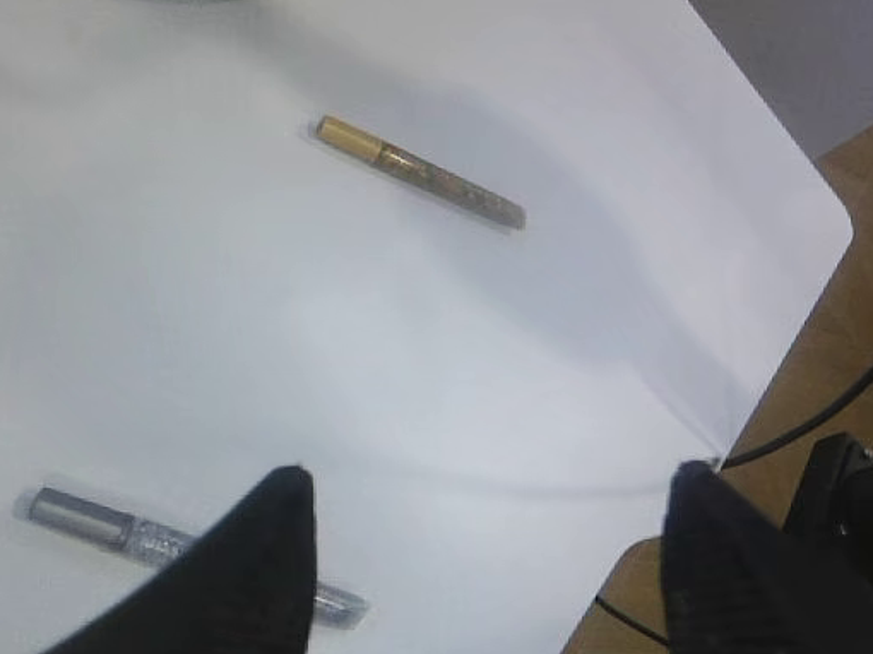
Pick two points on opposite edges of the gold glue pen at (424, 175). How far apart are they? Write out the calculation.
True size ≈ 12.7 cm
Opposite edges: (318, 125), (525, 223)
Size in pixels = √((525 - 318)² + (223 - 125)²) = 229 px
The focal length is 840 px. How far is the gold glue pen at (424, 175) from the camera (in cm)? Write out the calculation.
Distance from the camera = focal length × true size / size in pixels = 840 × 12.7 / 229 = 46.6 cm
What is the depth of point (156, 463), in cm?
31.8
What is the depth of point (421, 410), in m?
0.396
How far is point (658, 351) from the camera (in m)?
0.510
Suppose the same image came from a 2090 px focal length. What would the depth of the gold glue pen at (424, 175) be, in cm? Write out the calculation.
Distance from the camera = focal length × true size / size in pixels = 2090 × 12.7 / 229 = 115.9 cm
